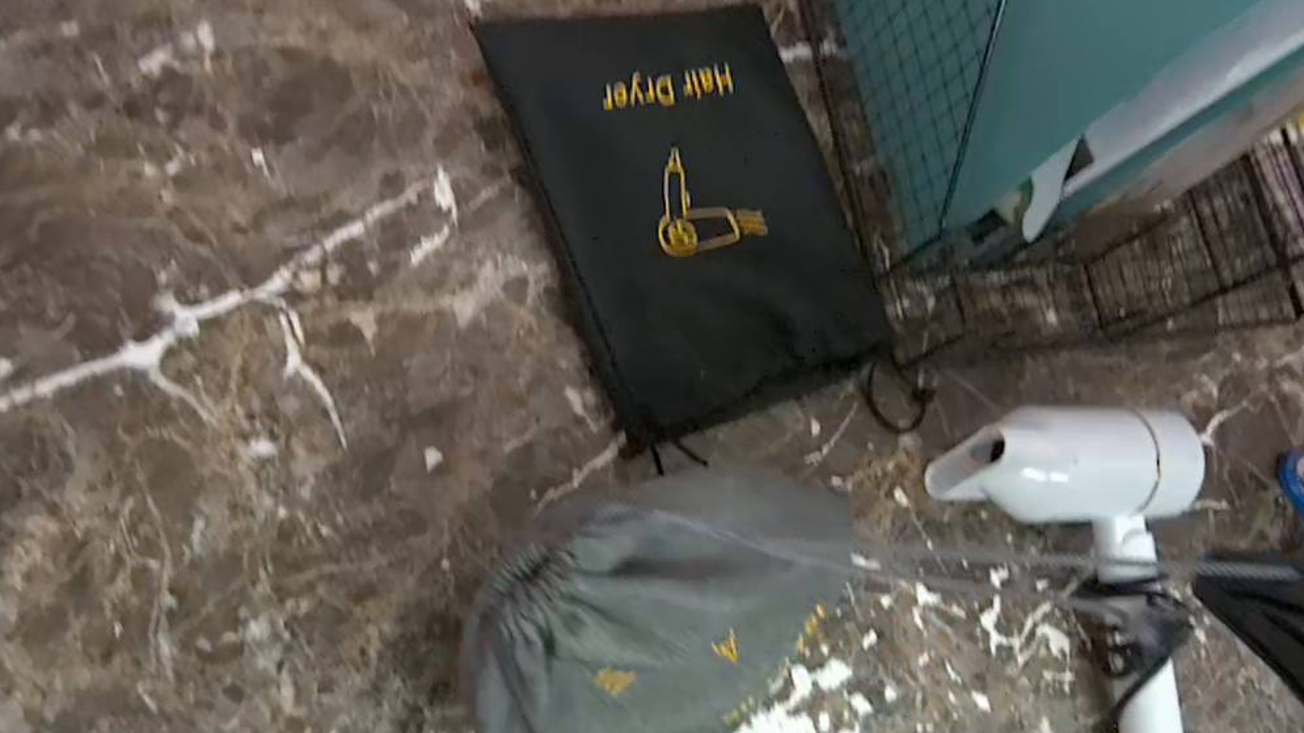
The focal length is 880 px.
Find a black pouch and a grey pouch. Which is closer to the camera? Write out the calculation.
Black pouch: pixel (721, 285), depth ≈ 52.5 cm
Grey pouch: pixel (599, 618), depth ≈ 31.2 cm
Depths: 31.2 < 52.5
Answer: grey pouch
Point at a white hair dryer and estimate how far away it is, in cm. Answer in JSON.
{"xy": [1062, 464], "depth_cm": 50.6}
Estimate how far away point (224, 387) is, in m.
0.43
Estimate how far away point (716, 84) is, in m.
0.54
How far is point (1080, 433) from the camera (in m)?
0.51
